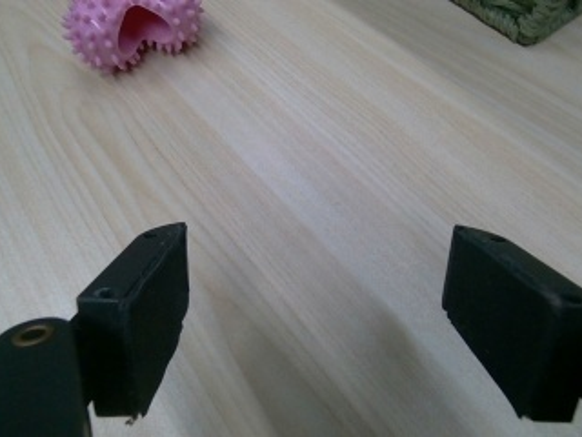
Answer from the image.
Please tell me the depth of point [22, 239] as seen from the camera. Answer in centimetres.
Approx. 14.1 centimetres.

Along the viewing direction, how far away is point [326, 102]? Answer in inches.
Approx. 6.6 inches.

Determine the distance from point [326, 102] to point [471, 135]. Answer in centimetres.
Approx. 6.0 centimetres.

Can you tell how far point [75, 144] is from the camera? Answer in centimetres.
Approx. 16.0 centimetres.

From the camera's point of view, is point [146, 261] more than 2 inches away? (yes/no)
Yes.

